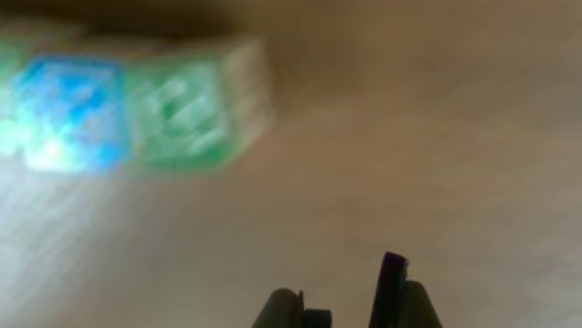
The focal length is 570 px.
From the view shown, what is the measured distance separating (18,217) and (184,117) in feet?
0.382

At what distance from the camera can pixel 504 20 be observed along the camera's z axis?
0.498ft

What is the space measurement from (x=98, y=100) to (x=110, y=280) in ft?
0.317

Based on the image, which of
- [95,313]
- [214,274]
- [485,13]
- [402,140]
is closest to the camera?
[485,13]

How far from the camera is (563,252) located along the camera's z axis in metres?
0.175

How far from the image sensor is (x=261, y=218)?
201mm

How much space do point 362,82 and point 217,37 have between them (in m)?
0.048

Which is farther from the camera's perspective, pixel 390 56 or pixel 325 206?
pixel 325 206

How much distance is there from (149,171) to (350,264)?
7.8 cm

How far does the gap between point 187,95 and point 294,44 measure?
0.127ft

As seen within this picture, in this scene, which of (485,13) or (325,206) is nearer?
(485,13)

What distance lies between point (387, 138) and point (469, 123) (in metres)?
0.025

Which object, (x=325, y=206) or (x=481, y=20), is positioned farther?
(x=325, y=206)

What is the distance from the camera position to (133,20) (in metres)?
0.184

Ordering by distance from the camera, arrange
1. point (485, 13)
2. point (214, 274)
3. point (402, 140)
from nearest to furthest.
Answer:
point (485, 13) < point (402, 140) < point (214, 274)

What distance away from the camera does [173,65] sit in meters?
0.152

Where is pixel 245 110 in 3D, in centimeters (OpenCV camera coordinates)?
(-1.4, -1.6, 17.1)

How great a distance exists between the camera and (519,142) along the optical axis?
6.48 inches

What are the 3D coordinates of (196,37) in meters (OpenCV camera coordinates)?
(-0.030, -0.041, 0.180)

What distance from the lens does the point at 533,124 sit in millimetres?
161

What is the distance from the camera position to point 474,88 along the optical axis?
16.2 centimetres

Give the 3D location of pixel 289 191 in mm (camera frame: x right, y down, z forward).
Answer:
(0, 9, 193)

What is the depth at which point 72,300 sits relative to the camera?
244mm
